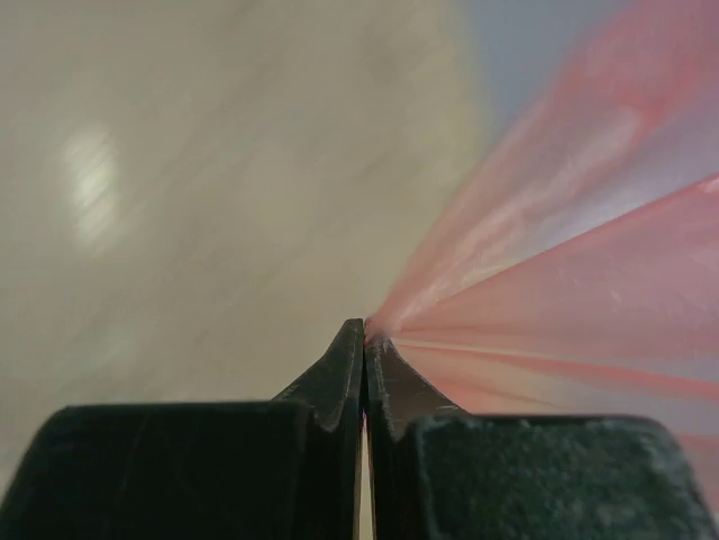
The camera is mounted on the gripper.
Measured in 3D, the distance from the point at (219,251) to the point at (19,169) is 5.4 in.
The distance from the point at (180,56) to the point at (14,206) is 7.4 in.
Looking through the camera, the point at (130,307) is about 11.9 in away.
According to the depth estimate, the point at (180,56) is 14.8 in from the camera.
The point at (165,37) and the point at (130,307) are 9.3 in apart.
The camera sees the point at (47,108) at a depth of 11.8 in.
